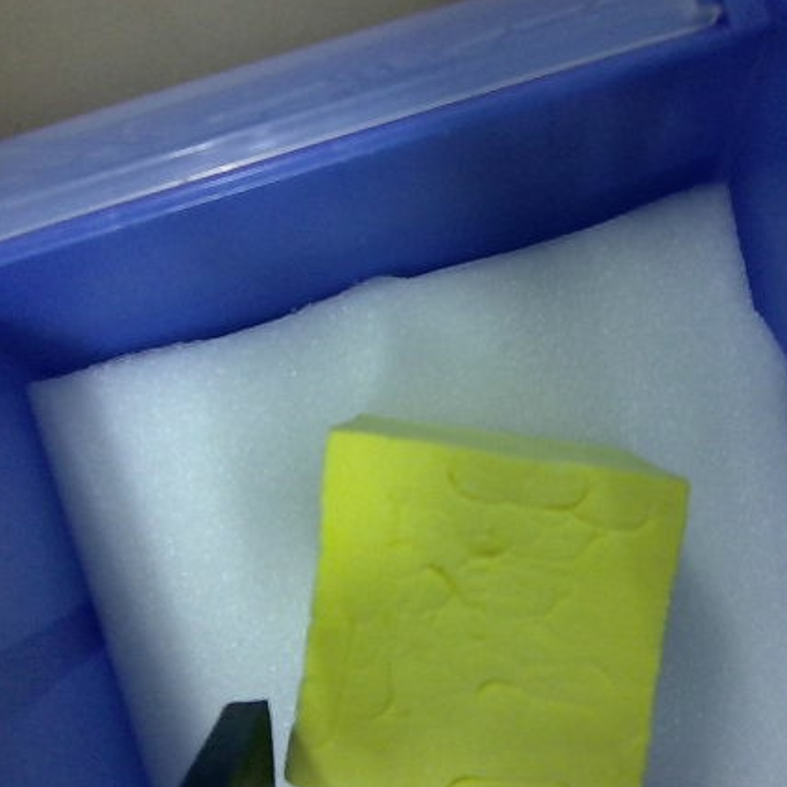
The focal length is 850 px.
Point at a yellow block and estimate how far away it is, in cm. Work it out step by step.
Pixel: (484, 632)
Edges: (312, 601), (662, 644)
Size in pixels = √((662 − 312)² + (644 − 601)²) = 353 px
True size ≈ 5.8 cm
Distance from the camera = focal length × true size / size in pixels = 850 × 5.8 / 353 = 14.0 cm
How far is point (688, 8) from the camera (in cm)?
16.3
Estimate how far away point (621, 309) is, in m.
0.20
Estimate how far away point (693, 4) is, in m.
0.16
